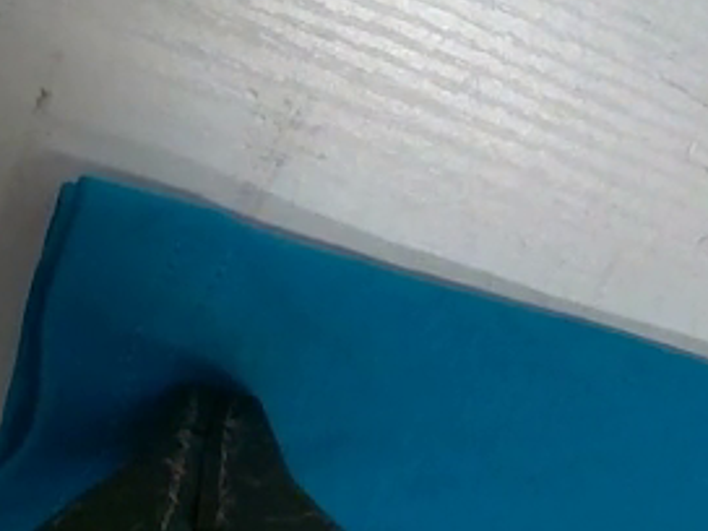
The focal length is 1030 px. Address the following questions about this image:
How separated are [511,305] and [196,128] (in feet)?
0.179

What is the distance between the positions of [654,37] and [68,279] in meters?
0.089

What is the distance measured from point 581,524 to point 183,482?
0.090 meters

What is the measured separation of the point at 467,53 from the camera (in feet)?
0.470

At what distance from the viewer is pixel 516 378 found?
6.33 inches

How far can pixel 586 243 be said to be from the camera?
0.158m

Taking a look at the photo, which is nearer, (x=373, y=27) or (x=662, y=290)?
(x=373, y=27)

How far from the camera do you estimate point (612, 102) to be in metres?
0.152

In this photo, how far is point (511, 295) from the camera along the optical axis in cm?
15.7

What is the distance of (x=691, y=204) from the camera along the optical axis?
0.160 m

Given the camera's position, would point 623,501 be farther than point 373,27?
Yes

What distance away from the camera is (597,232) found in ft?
0.517

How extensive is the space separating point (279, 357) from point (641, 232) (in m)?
0.058

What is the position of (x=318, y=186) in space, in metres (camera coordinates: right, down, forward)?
(-0.005, -0.011, 0.144)

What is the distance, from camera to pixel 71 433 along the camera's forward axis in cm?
14.3

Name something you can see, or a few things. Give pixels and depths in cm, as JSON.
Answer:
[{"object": "teal cloth", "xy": [612, 501], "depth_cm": 17.4}]

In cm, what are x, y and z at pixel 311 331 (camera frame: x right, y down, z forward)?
(-0.6, 1.0, 14.8)
